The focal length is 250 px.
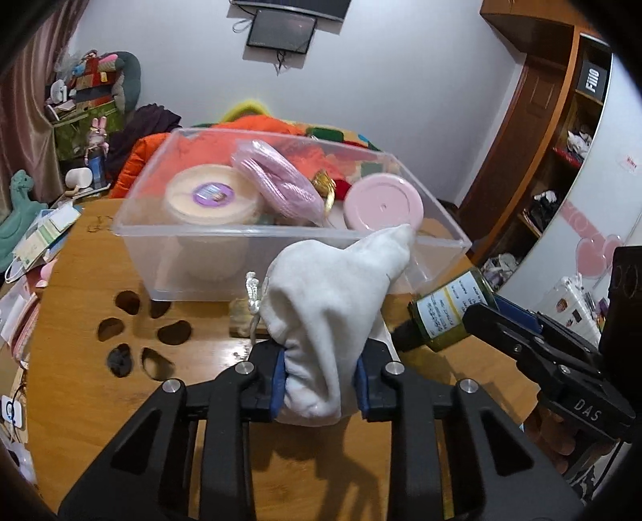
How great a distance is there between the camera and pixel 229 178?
0.162 metres

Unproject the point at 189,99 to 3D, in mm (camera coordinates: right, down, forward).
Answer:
(-901, -1093, 1254)

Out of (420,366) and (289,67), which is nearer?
(420,366)

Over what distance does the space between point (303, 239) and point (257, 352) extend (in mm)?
66

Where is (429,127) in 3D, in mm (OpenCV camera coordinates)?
(918, -1117, 1730)

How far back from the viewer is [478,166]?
1.982m

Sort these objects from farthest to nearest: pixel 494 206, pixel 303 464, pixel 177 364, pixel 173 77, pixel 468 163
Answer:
1. pixel 468 163
2. pixel 494 206
3. pixel 173 77
4. pixel 177 364
5. pixel 303 464

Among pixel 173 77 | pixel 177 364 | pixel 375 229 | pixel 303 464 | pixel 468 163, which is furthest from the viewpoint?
pixel 468 163

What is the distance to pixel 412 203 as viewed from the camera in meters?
0.170

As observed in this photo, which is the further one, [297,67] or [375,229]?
[297,67]

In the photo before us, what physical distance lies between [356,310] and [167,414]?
7.1 cm

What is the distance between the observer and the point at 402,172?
26.0 centimetres

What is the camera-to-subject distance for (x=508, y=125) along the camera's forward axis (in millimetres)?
1532

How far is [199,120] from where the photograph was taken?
1385 millimetres

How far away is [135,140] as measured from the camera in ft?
2.054

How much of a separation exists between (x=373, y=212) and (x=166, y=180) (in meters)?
0.177

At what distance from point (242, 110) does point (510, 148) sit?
225.1 cm

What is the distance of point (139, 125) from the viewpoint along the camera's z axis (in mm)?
632

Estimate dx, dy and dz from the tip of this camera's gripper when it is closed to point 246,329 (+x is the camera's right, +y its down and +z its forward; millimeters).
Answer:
(-50, 14, 28)

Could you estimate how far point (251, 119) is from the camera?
1.187ft

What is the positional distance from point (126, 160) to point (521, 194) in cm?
189.1

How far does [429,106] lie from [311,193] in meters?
2.070

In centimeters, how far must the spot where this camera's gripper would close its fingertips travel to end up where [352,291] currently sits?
5.2

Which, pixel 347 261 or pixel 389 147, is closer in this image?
pixel 347 261

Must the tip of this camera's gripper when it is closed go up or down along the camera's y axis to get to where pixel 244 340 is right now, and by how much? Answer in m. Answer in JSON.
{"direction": "down", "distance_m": 0.021}

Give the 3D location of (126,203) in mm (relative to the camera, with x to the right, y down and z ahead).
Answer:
(-113, -32, 108)

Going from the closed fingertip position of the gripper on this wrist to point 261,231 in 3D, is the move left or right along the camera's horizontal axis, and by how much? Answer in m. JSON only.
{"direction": "left", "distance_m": 0.031}
